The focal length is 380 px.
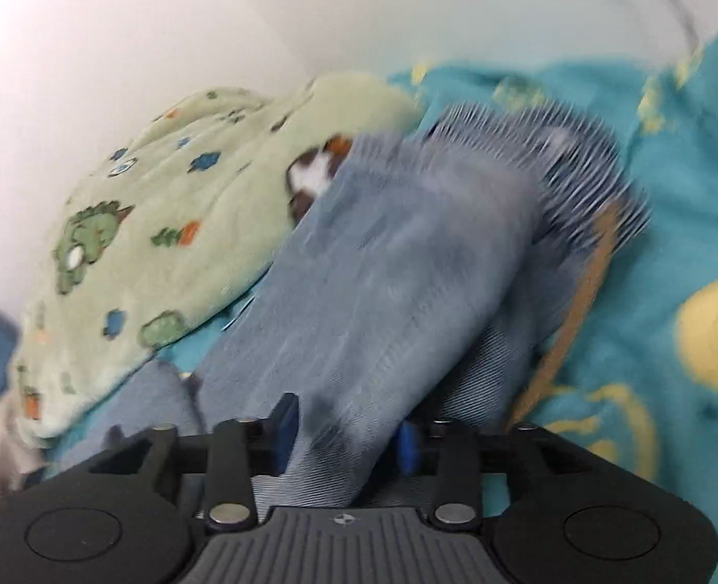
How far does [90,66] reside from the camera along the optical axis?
72.1 centimetres

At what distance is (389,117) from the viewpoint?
37.3 centimetres

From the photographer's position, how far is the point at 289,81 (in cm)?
99.0

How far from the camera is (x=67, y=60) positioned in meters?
0.679

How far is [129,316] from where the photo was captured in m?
0.441

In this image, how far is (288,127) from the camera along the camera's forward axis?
0.442m

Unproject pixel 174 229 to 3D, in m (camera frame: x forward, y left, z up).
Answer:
(0.467, 0.243, 0.086)

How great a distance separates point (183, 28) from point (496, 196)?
3.587 ft

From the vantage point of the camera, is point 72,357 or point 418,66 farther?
point 418,66

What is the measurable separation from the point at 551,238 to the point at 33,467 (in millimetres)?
1052

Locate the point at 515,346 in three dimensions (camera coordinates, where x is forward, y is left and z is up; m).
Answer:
(0.124, -0.054, -0.018)

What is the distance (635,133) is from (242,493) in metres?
0.289

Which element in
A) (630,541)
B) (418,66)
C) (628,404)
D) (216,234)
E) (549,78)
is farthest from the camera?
(418,66)

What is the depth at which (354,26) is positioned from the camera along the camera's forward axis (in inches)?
24.58

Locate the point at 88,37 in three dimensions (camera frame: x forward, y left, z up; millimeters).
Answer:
(678, 726, 710)

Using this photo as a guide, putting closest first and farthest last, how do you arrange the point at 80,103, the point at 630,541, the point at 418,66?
1. the point at 630,541
2. the point at 418,66
3. the point at 80,103

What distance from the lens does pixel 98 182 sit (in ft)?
1.923

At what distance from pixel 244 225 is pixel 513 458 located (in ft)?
1.242

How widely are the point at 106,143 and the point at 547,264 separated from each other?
110.8 cm

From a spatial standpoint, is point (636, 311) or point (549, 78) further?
point (549, 78)

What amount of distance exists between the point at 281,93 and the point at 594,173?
1048 mm

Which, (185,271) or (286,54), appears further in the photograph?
(286,54)

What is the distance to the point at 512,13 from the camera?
0.343 metres
